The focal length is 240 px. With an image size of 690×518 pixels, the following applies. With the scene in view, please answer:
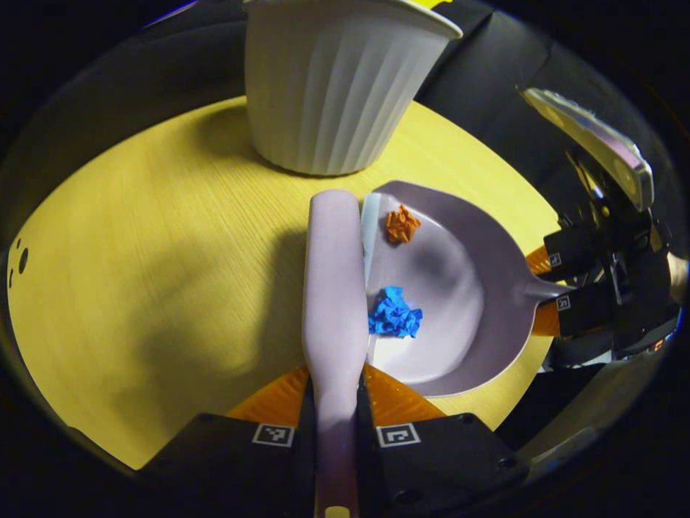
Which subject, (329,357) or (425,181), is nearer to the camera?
(329,357)

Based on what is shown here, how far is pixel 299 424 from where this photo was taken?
7.5 cm

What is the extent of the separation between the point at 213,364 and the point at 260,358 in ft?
0.135

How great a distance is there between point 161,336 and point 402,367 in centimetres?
21.1

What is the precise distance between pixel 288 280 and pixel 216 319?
74 millimetres

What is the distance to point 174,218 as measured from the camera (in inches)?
7.78

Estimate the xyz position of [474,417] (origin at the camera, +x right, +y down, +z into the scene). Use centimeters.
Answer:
(5.5, 7.4, 6.4)

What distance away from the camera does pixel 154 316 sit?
15.2 cm

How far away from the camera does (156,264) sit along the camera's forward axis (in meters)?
0.173

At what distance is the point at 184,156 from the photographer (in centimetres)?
23.9

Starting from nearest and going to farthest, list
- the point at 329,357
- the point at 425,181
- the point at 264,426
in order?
the point at 264,426
the point at 329,357
the point at 425,181

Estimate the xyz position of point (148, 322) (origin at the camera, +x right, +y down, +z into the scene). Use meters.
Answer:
(-0.174, 0.064, 0.148)

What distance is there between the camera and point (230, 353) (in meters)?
0.157

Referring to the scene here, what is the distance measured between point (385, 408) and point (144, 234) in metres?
0.274

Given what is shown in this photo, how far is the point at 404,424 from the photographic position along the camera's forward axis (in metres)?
0.070

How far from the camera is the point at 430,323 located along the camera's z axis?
0.197 metres

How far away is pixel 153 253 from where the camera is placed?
177mm

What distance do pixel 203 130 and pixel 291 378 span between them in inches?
15.52

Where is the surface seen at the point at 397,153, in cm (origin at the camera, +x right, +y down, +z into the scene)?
(8.0, -18.0, 31.5)

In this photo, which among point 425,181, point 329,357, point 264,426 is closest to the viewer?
point 264,426

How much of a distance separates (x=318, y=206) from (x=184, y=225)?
153 mm

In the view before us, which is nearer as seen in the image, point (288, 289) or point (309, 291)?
point (309, 291)
